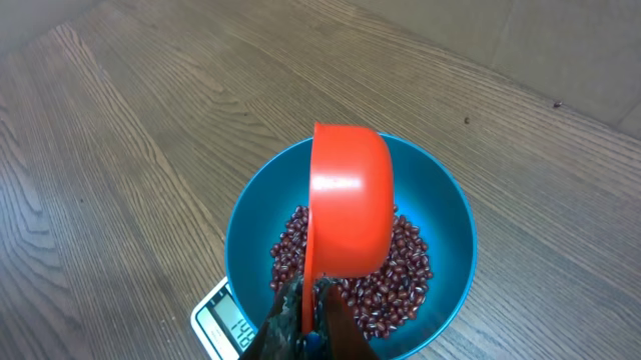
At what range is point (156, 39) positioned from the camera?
0.583 metres

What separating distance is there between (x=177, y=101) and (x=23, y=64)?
39.9 centimetres

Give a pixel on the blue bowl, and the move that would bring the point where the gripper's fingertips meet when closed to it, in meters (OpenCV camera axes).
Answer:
[245,230], offset (-0.055, 0.006, 0.157)

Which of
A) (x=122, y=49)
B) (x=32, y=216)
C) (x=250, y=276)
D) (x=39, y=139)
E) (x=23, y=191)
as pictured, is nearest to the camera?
(x=250, y=276)

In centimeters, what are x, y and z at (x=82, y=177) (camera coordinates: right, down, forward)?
(-31.6, -0.1, 43.3)

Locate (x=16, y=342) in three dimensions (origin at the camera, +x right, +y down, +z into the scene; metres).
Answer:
(-0.306, 0.167, 0.329)

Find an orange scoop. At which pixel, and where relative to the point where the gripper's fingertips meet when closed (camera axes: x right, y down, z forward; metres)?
[350, 214], offset (0.010, -0.023, 0.007)

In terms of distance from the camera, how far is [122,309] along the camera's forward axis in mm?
326

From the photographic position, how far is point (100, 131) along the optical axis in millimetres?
477

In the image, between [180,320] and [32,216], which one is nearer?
[180,320]

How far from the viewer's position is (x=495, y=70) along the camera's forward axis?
0.402 m

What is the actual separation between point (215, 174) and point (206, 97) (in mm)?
142

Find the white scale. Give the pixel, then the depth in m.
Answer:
(212,322), 0.287 m

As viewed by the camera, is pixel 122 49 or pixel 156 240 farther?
pixel 122 49

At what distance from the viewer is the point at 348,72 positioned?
17.70 inches

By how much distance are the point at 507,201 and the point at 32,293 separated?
51.0cm

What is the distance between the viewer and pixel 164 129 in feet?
1.489

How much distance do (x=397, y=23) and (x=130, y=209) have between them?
17.56 inches

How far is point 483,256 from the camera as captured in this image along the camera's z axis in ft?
0.959

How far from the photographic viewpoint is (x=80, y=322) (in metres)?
0.327
